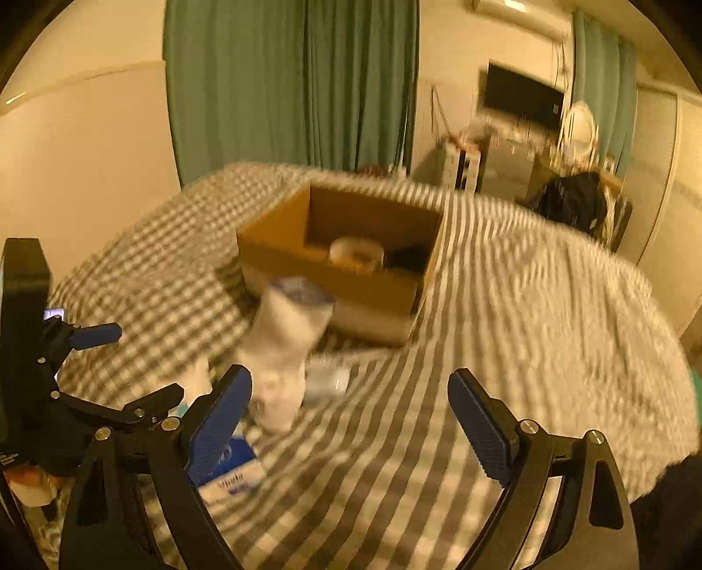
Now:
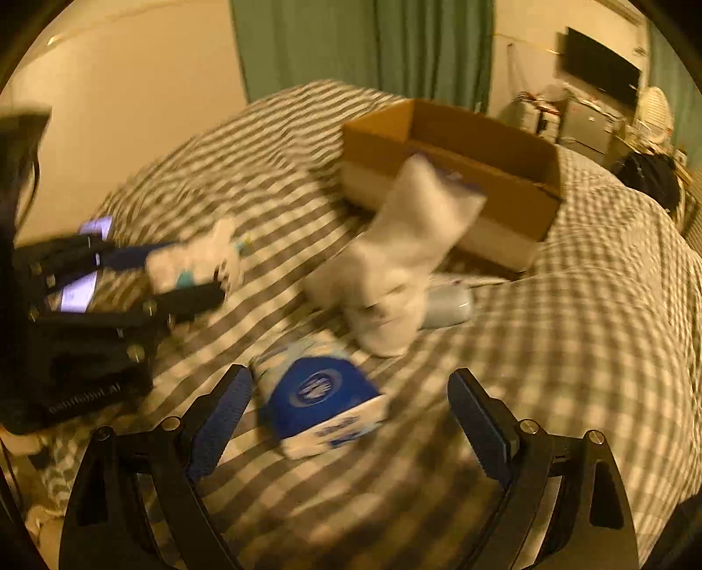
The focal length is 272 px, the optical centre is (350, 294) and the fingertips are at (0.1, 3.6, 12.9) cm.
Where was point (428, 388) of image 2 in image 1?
[300, 454]
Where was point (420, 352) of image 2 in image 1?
[298, 427]
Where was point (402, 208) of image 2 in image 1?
[264, 328]
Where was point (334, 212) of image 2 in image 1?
[237, 308]
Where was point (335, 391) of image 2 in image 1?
[229, 458]
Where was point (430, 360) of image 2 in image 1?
[305, 432]
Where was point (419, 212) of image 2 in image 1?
[277, 330]
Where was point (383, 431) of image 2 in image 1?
[266, 485]
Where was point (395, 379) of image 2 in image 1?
[277, 448]
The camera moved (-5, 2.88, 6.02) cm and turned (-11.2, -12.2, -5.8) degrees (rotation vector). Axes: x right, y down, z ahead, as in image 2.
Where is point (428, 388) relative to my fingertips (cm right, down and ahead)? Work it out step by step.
Match in image 1: (300, 454)
Lens distortion: too large to triangulate
Estimated depth ≈ 13.7 cm
Right of the camera ≈ 4.2 cm
Down from the camera ≈ 5.1 cm
From the fingertips = (right, down, depth) - fingertips = (4.2, 5.1, 13.7) - (0.1, 3.6, 12.9) = (4.1, 1.5, 0.8) cm
Between the fingers? maybe
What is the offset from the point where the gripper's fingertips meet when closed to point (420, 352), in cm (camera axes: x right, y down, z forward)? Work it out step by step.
Match in image 1: (298, 427)
Lens distortion: too large to triangulate
Estimated depth ≈ 16.8 cm
Right of the camera ≈ 4.5 cm
Down from the camera ≈ 3.7 cm
From the fingertips = (right, down, depth) - fingertips = (4.5, 3.7, 16.8) - (0.1, 3.6, 12.9) = (4.4, 0.1, 3.9) cm
Between the fingers? no
